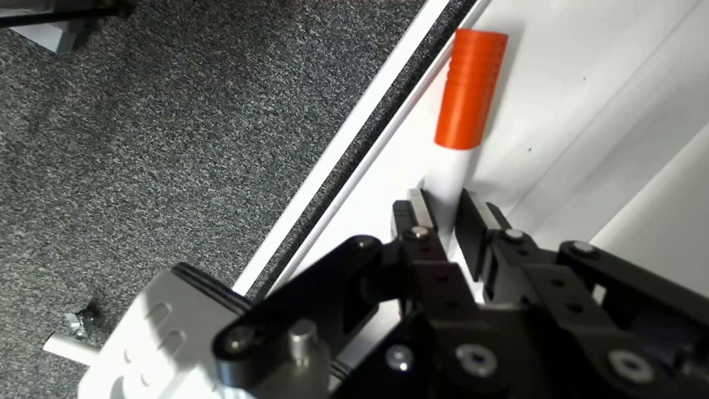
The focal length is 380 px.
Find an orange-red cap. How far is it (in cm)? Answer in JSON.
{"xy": [478, 46], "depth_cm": 14.0}
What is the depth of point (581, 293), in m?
0.094
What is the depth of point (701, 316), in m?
0.093
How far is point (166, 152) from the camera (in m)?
0.819
